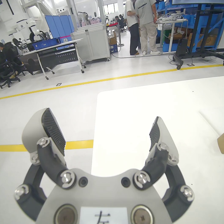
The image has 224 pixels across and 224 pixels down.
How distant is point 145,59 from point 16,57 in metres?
4.39

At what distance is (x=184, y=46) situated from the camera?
6.712 ft

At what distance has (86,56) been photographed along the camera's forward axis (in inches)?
120.46

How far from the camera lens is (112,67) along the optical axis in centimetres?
270.1

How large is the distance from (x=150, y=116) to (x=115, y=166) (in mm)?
208

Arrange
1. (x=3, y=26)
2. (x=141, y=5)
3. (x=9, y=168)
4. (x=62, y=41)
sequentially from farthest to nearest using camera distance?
(x=3, y=26)
(x=62, y=41)
(x=141, y=5)
(x=9, y=168)

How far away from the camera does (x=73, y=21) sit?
2.51 metres

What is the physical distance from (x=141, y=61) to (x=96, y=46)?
140.1 cm

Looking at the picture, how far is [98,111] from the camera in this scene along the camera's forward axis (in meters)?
0.42

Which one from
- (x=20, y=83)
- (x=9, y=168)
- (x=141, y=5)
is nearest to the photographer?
(x=9, y=168)

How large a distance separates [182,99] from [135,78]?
179.9 cm

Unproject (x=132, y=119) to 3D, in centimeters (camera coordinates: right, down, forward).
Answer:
(7.3, 2.8, 36.6)

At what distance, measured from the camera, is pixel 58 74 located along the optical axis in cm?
294.9

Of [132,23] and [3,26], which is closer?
[132,23]

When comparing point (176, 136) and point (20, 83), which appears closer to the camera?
point (176, 136)

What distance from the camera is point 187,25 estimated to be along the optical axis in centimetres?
240.9

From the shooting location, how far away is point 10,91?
8.690ft

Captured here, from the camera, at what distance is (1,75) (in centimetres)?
284.5

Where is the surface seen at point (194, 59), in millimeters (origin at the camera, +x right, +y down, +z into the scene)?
(1896, -1210, 2314)

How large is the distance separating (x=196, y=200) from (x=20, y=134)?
2.01 m

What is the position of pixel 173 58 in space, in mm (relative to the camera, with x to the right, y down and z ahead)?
(1445, -1245, 2371)

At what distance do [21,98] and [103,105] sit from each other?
279.4 cm
